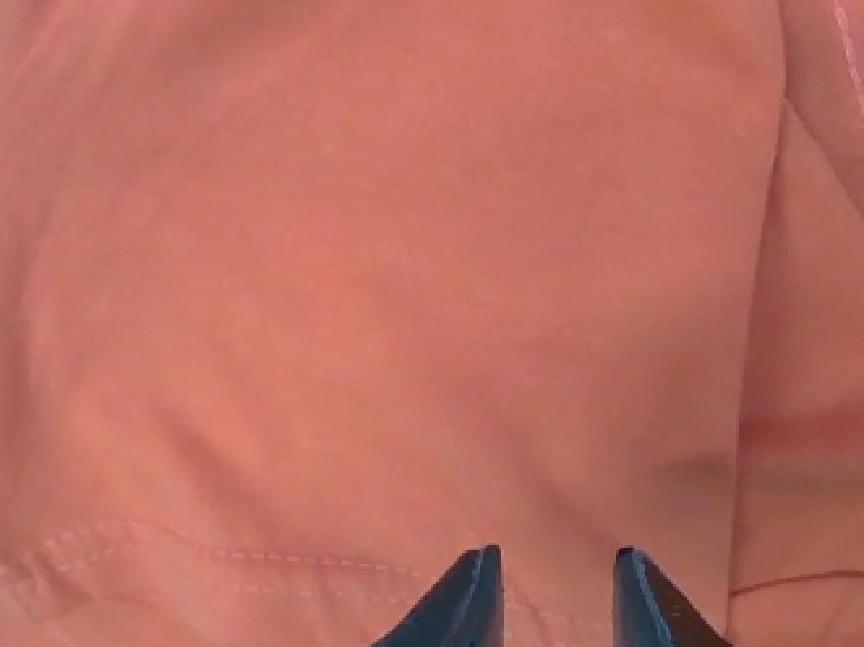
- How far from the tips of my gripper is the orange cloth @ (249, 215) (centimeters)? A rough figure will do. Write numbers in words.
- Eight centimetres
